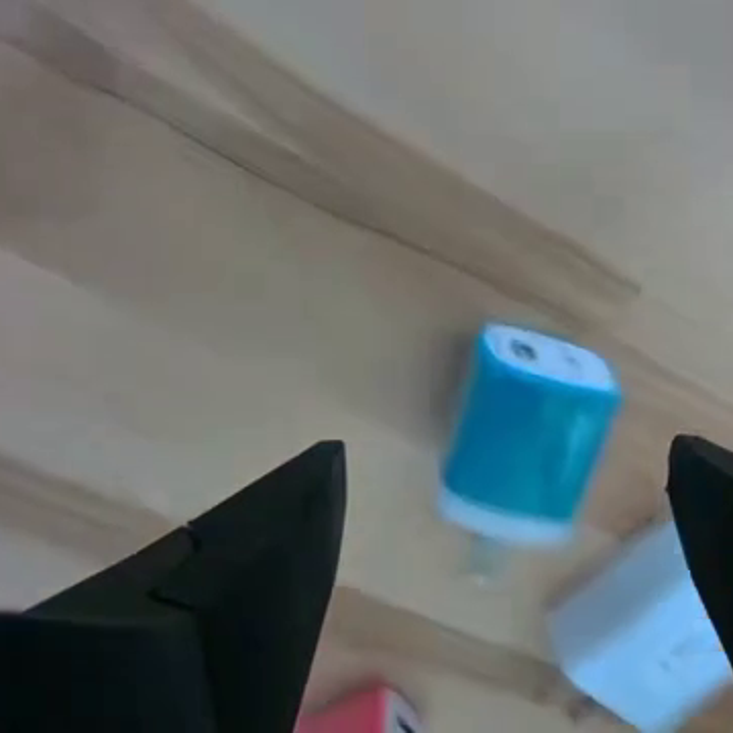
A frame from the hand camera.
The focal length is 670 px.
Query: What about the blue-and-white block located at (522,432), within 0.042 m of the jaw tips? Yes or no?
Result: yes
